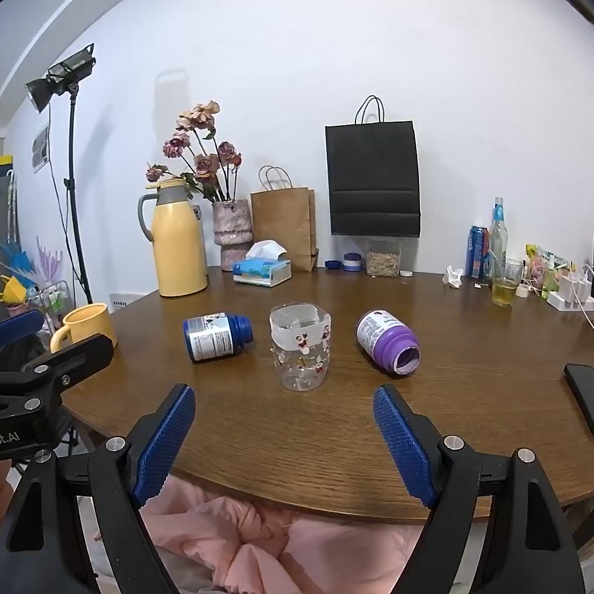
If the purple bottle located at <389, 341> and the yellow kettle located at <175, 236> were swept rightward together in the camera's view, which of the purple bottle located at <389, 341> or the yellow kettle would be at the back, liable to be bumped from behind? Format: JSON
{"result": "the yellow kettle"}

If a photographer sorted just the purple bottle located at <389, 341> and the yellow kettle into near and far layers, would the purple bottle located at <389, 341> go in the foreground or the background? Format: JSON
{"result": "the foreground"}

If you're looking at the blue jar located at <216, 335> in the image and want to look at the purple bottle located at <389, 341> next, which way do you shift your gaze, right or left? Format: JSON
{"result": "right"}

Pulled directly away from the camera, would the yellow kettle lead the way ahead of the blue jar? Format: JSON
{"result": "yes"}

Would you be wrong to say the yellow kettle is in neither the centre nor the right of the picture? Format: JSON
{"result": "no"}

